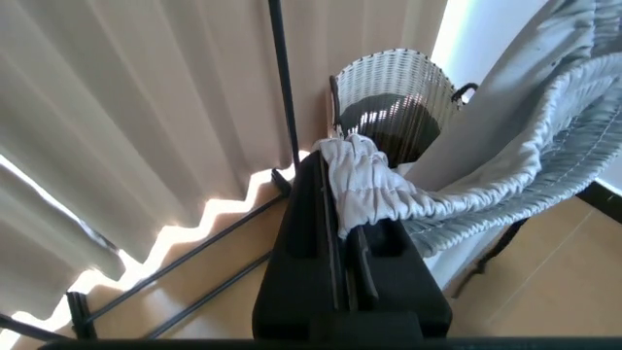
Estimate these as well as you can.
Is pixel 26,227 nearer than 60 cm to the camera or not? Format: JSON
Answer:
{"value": false}
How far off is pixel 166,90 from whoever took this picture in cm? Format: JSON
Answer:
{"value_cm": 75.0}
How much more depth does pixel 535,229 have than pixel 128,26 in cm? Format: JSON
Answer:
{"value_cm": 41.1}
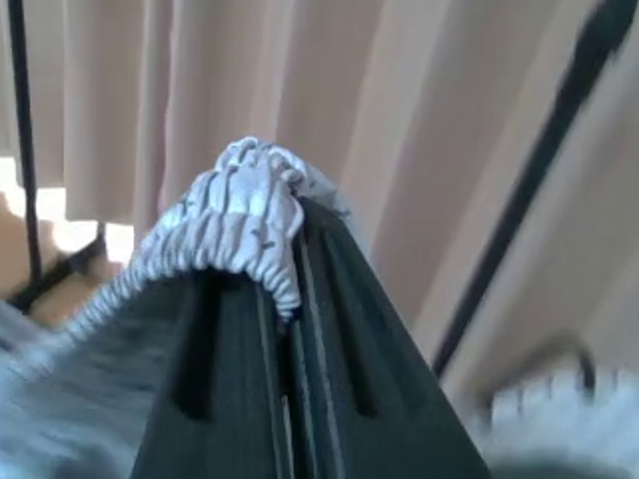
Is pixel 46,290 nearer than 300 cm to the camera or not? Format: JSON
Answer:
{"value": true}
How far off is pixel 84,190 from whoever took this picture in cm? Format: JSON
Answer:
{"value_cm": 120.6}
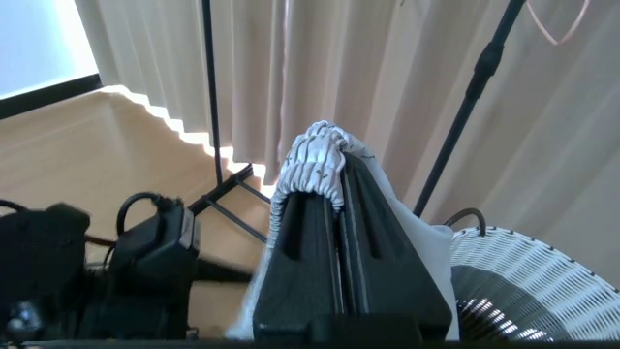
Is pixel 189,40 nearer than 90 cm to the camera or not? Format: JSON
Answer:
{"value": false}
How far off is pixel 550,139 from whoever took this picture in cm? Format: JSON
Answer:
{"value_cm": 68.7}
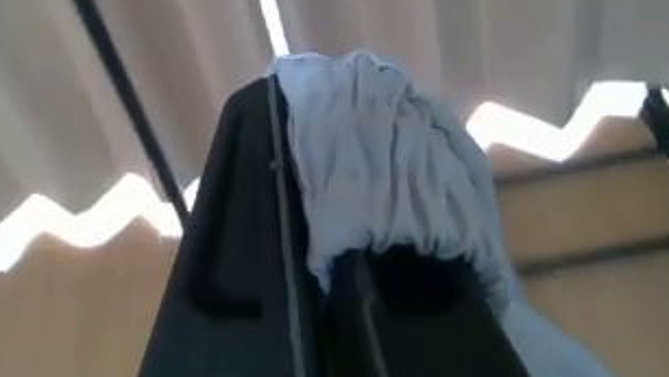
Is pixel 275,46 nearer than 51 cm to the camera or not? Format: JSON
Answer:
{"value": false}
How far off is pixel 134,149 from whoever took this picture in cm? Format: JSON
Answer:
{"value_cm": 111.6}
